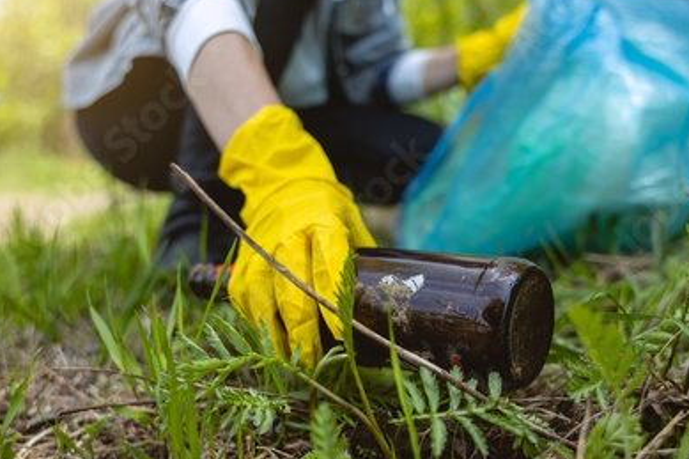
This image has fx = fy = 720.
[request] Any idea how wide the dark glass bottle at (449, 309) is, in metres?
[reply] 0.059 m
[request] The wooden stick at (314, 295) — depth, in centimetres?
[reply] 36.3 cm
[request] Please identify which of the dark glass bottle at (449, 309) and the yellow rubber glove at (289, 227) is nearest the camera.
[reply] the dark glass bottle
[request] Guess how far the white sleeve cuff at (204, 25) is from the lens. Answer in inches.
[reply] 22.1 in
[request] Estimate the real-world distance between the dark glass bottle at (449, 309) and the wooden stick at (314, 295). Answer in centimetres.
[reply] 7.1 cm
